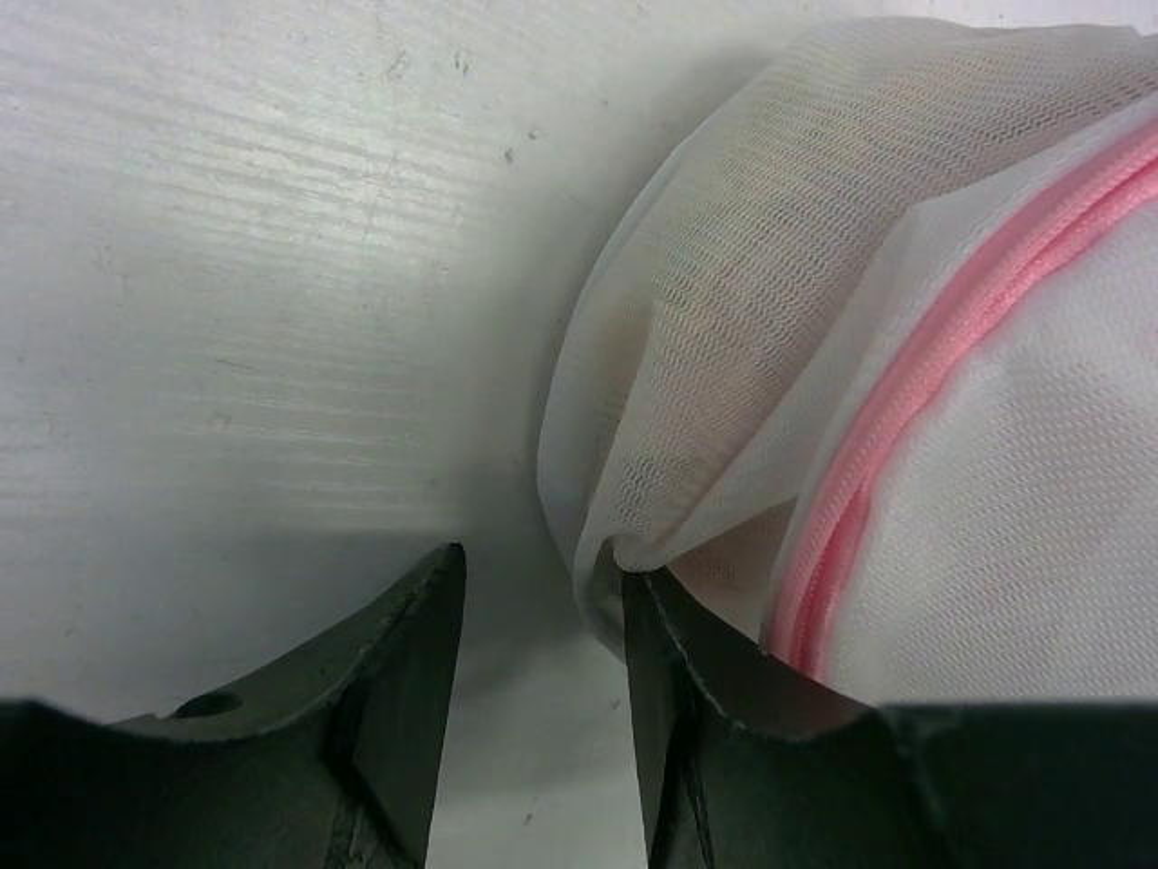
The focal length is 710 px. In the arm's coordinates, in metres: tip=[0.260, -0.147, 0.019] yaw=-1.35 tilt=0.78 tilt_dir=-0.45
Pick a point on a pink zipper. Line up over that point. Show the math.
Pink zipper: pixel (1082, 207)
Where the gripper would land: (551, 556)
Error right in the picture ≈ 0.025 m
Error up in the picture ≈ 0.067 m
Picture right, in the arm's axes = (cos(yaw), sin(yaw)) = (cos(-1.35), sin(-1.35)) = (0.219, -0.976)
Picture up, in the arm's axes = (-sin(yaw), cos(yaw)) = (0.976, 0.219)
Move = error right * picture right + error up * picture up = 0.025 * (0.219, -0.976) + 0.067 * (0.976, 0.219) = (0.071, -0.010) m
New position = tip + move = (0.260, -0.147) + (0.071, -0.010) = (0.331, -0.157) m
Distance to move = sqrt(0.071^2 + (-0.010)^2) = 0.072 m
Already lined up (within 0.02 m)? 0.072 >= 0.02, so no
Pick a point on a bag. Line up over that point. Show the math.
Bag: pixel (854, 390)
Where the gripper would land: (551, 556)
Error right in the picture ≈ 0.010 m
Error up in the picture ≈ 0.045 m
Picture right, in the arm's axes = (cos(yaw), sin(yaw)) = (cos(-1.35), sin(-1.35)) = (0.219, -0.976)
Picture up, in the arm's axes = (-sin(yaw), cos(yaw)) = (0.976, 0.219)
Move = error right * picture right + error up * picture up = 0.010 * (0.219, -0.976) + 0.045 * (0.976, 0.219) = (0.046, 0.000) m
New position = tip + move = (0.260, -0.147) + (0.046, 0.000) = (0.306, -0.147) m
Distance to move = sqrt(0.046^2 + 0.000^2) = 0.046 m
Already lined up (within 0.02 m)? 0.046 >= 0.02, so no
